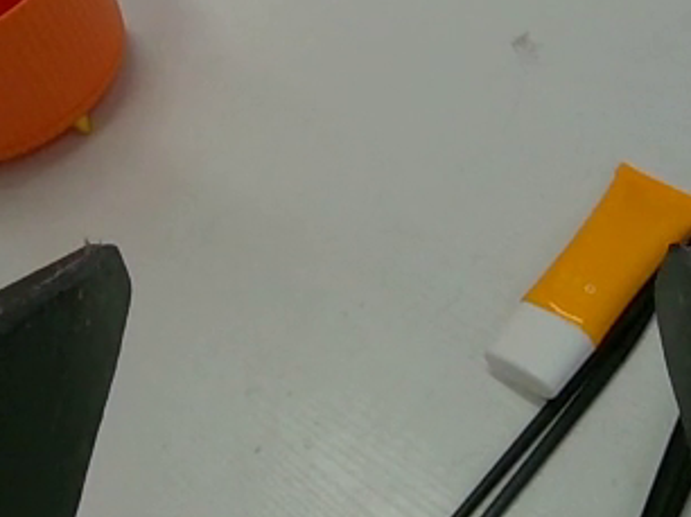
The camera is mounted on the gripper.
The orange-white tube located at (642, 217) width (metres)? 0.032 m.
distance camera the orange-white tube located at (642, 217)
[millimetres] 379 mm.
